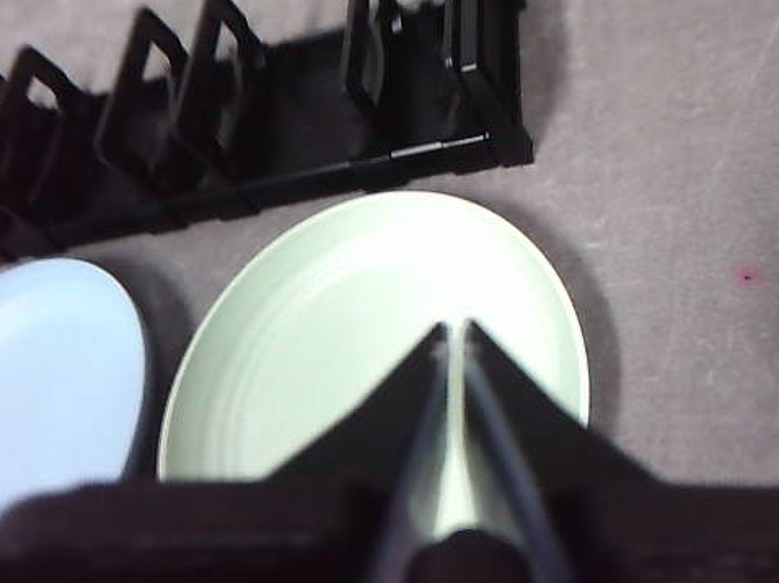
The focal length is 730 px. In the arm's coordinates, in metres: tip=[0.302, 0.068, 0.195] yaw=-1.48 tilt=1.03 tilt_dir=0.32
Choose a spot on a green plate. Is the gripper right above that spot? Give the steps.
Green plate: at (375, 337)
Spot straight below the gripper: (626, 535)
Error right in the picture ≈ -0.109 m
Error up in the picture ≈ 0.095 m
Picture right, in the arm's axes = (cos(yaw), sin(yaw)) = (cos(-1.48), sin(-1.48)) = (0.091, -0.996)
Picture up, in the arm's axes = (-sin(yaw), cos(yaw)) = (0.996, 0.091)
Move = error right × picture right + error up × picture up = -0.109 × (0.091, -0.996) + 0.095 × (0.996, 0.091) = (0.085, 0.117) m
Goal = tip + move = (0.302, 0.068) + (0.085, 0.117) = (0.387, 0.185) m
Length of the move = √(0.085² + 0.117²) = 0.145 m
Lined up (within 0.02 m)? 0.145 ≥ 0.02, so no
